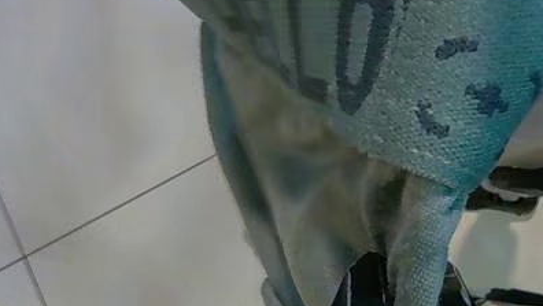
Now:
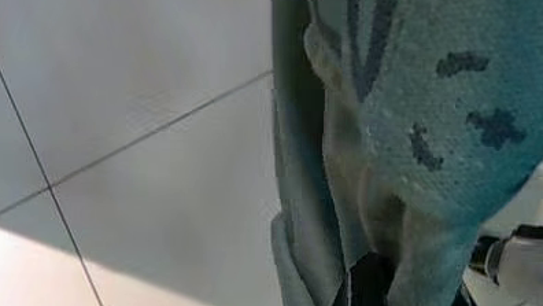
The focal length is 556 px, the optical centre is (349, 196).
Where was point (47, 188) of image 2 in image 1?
[22, 258]
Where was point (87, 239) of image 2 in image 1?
out of view
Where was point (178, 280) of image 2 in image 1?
out of view
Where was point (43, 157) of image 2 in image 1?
[19, 227]
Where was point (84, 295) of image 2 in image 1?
out of view
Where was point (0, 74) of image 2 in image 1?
out of view
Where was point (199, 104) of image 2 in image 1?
[178, 173]
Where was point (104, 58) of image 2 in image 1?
[84, 128]
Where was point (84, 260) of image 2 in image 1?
out of view
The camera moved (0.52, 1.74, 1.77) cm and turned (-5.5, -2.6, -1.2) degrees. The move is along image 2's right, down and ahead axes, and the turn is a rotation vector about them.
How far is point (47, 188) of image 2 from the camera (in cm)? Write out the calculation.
Same point in image 1: (22, 258)
Lens distortion: small
Corrected for the turn = (22, 258) rotated by (5.5, 2.6, 1.2) degrees = (56, 197)
Disparity in x = 56 - 47 = 9 px, too small to triangulate
Estimated depth ≈ 92.8 cm
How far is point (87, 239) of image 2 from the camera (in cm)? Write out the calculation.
Same point in image 1: out of view, so can't triangulate
Estimated depth ≈ 92.1 cm
